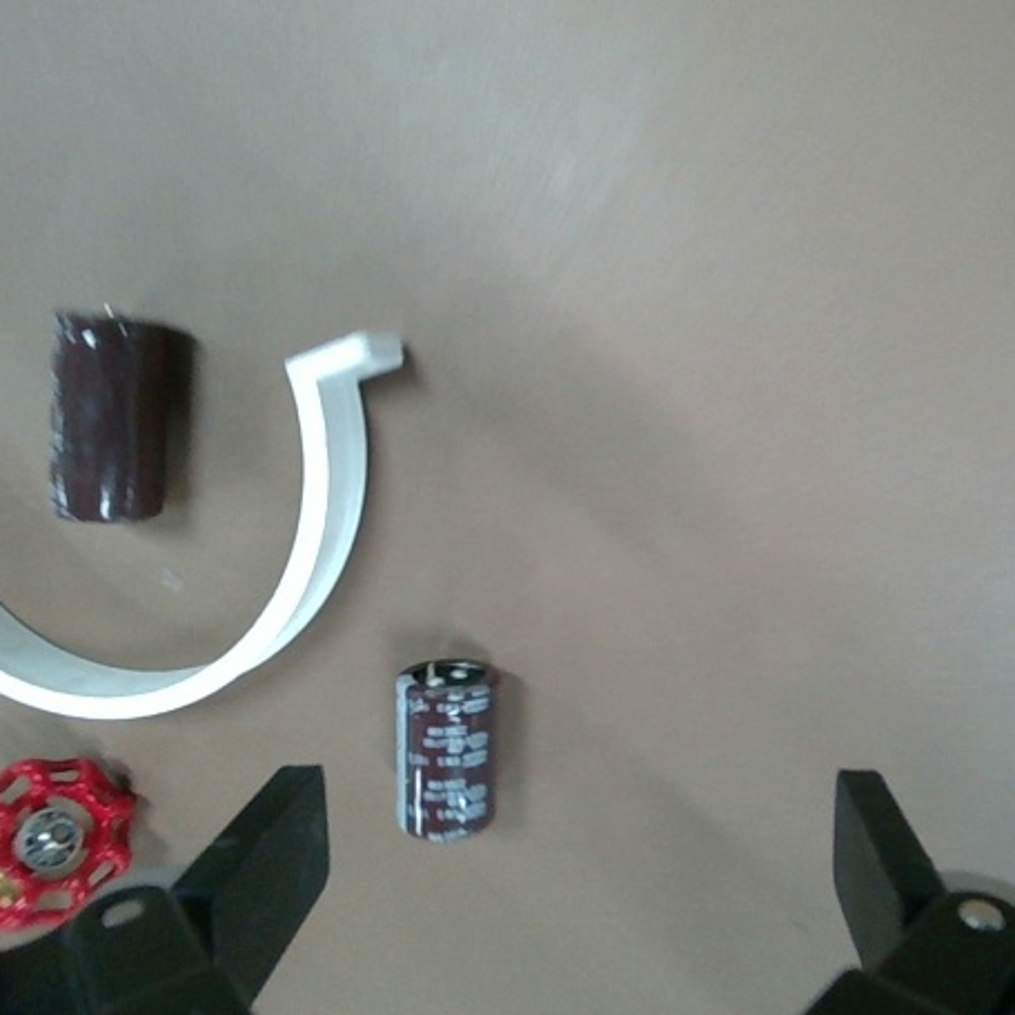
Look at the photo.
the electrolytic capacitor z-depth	25.0 cm
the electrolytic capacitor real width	2.8 cm
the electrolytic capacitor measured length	5.2 cm
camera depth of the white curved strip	25.4 cm
